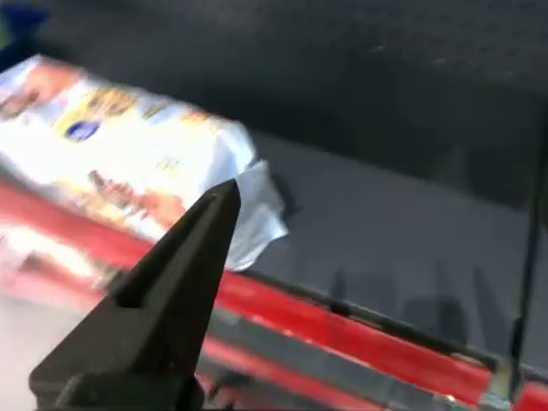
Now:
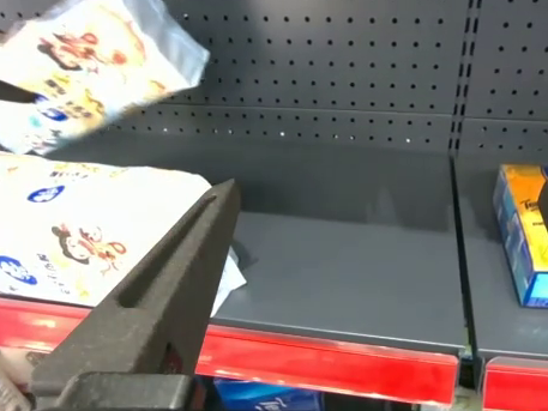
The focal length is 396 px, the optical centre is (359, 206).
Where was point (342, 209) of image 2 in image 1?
[405, 158]
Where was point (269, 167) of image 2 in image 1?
[333, 88]
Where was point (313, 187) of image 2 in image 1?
[378, 123]
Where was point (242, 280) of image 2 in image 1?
[284, 231]
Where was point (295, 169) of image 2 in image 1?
[362, 96]
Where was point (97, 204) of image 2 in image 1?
[128, 153]
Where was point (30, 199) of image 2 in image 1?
[68, 135]
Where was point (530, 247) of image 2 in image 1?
out of view
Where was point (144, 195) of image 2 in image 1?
[175, 150]
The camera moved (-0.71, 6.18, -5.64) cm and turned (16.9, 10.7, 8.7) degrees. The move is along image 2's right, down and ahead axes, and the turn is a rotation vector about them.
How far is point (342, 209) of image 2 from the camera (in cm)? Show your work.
In image 1: (405, 158)
Lens distortion: small
Without the rotation = (405, 158) rotated by (-16.9, -10.7, -8.7) degrees = (332, 275)
Shift in y = 275 − 209 = 66 px
Pixels from centre = 275 − 206 = 69 px
Depth = (focal length × move down − pixels from centre × move ahead) ÷ shift = (396 × 6.18 − 69 × (-5.64)) ÷ 66 = (2447.28 − (-389.16)) ÷ 66 = 2836.44 ÷ 66 = 43.0 cm
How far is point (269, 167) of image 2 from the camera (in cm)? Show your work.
In image 1: (333, 88)
Lens distortion: small
Without the rotation = (333, 88) rotated by (-16.9, -10.7, -8.7) degrees = (250, 217)
Shift in y = 217 − 167 = 50 px
Pixels from centre = 217 − 206 = 11 px
Depth = (focal length × move down − pixels from centre × move ahead) ÷ shift = (396 × 6.18 − 11 × (-5.64)) ÷ 50 = (2447.28 − (-62.04)) ÷ 50 = 2509.32 ÷ 50 = 50.2 cm
